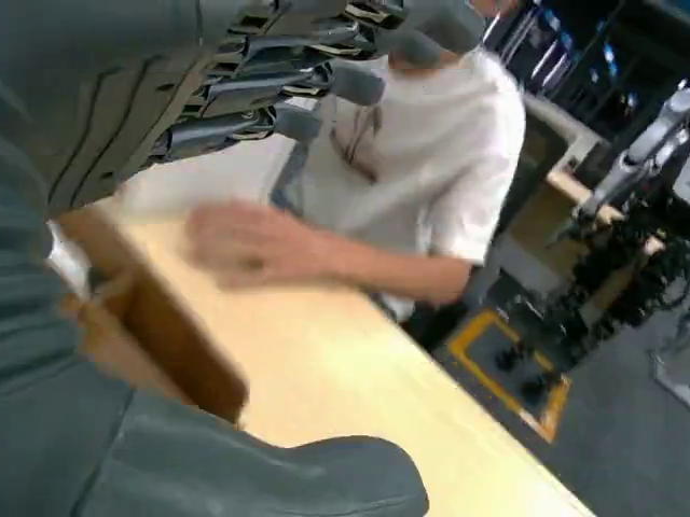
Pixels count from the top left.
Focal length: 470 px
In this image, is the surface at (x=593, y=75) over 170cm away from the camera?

Yes

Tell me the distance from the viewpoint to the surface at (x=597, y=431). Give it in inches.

Roughly 79.9in.

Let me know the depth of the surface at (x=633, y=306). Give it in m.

Maybe 1.795m.

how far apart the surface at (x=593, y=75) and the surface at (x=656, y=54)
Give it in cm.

Estimated: 51.5cm.

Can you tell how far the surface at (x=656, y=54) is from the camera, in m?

Maybe 3.927m.

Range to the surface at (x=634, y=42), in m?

Looks like 3.992m.

